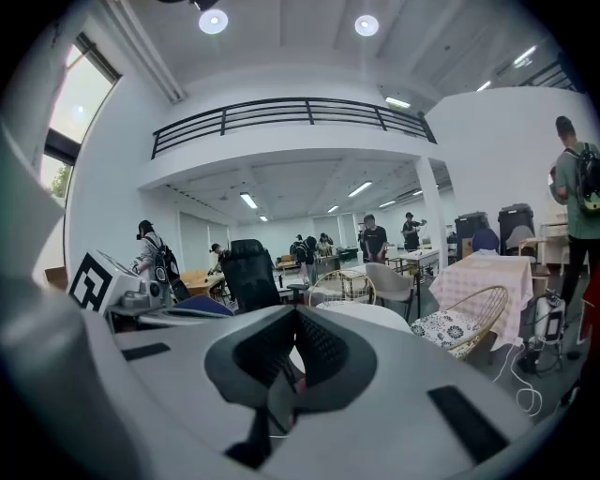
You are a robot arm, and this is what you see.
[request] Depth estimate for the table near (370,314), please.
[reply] 0.59 m.
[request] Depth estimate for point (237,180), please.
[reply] 2.93 m.
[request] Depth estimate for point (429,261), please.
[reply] 2.03 m.
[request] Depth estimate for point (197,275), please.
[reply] 3.22 m.
